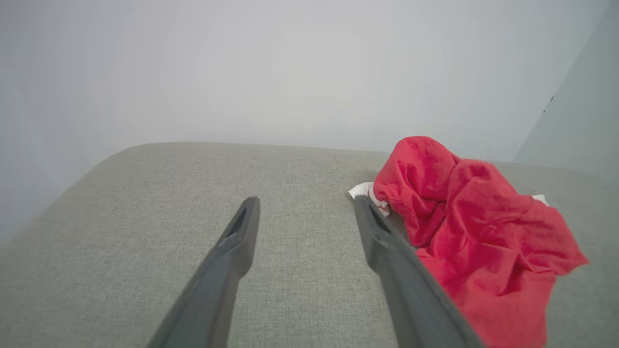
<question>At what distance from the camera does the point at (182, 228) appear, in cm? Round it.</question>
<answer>25 centimeters</answer>
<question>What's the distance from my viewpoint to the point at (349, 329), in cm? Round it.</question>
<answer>18 centimeters</answer>
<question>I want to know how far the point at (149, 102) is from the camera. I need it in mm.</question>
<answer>503 millimeters</answer>
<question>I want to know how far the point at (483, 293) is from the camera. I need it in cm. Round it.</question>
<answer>18 centimeters</answer>
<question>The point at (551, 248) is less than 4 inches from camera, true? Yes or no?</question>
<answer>No</answer>
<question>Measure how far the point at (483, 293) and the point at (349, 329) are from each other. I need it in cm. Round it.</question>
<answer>11 centimeters</answer>
